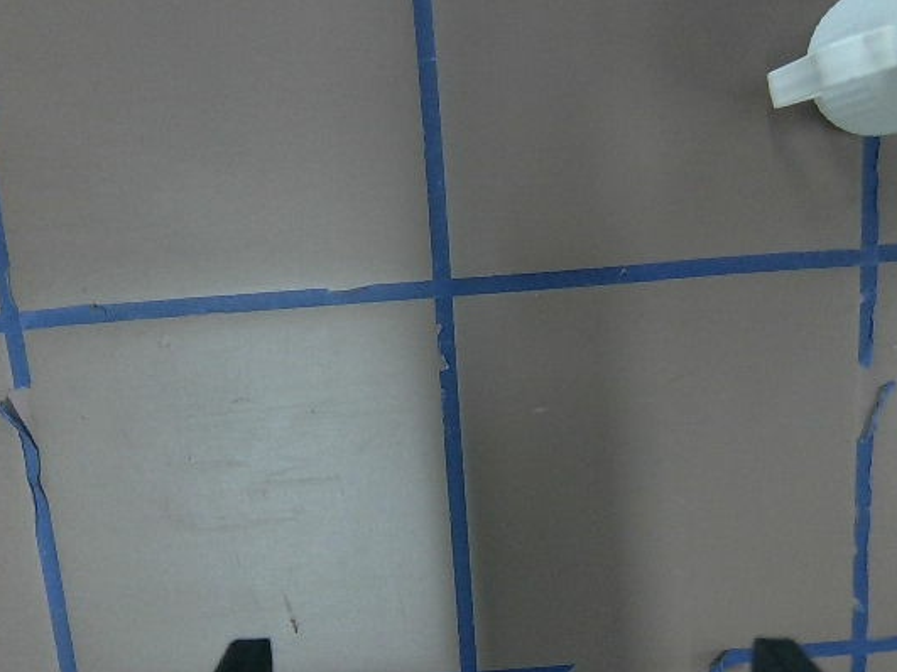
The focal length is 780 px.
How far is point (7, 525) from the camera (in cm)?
45.6
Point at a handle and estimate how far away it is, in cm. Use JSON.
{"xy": [852, 58], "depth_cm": 34.3}
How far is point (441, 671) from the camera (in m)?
0.479
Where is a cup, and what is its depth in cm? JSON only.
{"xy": [892, 61], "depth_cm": 33.7}
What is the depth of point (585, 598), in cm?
47.3
